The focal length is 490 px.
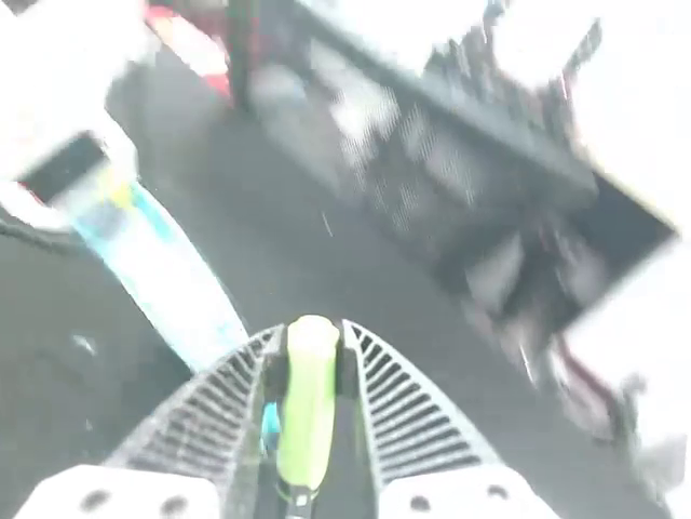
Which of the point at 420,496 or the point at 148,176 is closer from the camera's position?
the point at 420,496

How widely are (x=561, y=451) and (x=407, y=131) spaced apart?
1.190 feet

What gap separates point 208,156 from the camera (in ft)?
1.940

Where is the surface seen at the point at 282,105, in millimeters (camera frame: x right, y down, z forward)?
(-77, -203, 660)

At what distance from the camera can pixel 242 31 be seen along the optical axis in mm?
620

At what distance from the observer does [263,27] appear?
0.595 meters

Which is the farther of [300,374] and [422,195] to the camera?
[422,195]

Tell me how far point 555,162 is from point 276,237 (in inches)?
11.48

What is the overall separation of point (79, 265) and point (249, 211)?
0.614 feet

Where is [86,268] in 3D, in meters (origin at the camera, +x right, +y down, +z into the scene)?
(-0.211, 0.011, 0.411)

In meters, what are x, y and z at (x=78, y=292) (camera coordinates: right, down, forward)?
(-0.209, 0.029, 0.393)

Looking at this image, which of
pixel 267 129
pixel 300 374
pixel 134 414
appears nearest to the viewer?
pixel 300 374

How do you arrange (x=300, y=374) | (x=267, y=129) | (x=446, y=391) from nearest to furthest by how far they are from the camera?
(x=300, y=374), (x=446, y=391), (x=267, y=129)

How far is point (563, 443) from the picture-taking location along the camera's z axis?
464 millimetres

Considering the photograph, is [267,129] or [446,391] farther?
[267,129]

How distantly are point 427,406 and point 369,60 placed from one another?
501 millimetres

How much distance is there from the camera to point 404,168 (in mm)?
586

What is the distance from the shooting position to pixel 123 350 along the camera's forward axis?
37.2 centimetres

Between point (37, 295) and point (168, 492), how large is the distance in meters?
0.369

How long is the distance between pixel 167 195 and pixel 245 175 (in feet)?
0.345

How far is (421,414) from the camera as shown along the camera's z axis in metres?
0.097

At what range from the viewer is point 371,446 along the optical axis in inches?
3.55

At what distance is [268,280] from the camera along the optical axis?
1.577 feet
